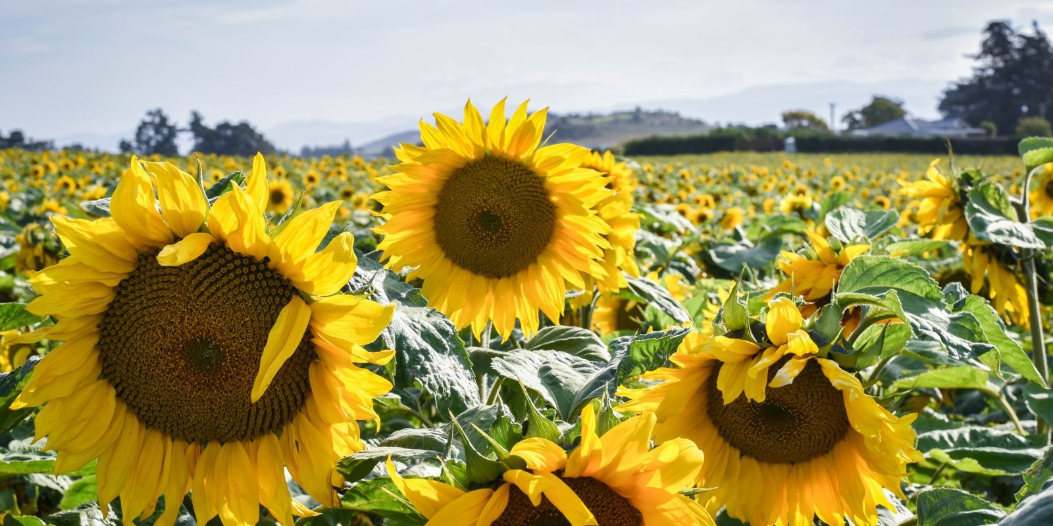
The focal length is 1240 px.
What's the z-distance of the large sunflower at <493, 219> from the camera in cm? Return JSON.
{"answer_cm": 134}

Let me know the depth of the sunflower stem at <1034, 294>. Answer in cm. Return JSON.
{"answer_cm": 139}

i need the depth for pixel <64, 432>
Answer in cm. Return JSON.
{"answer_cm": 126}

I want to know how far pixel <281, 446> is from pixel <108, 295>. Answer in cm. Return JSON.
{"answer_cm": 23}

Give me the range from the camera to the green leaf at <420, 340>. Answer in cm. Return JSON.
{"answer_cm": 128}

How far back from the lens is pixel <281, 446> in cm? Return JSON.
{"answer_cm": 126}

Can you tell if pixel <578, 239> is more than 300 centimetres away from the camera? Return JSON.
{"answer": false}

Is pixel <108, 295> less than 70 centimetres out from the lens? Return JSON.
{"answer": false}

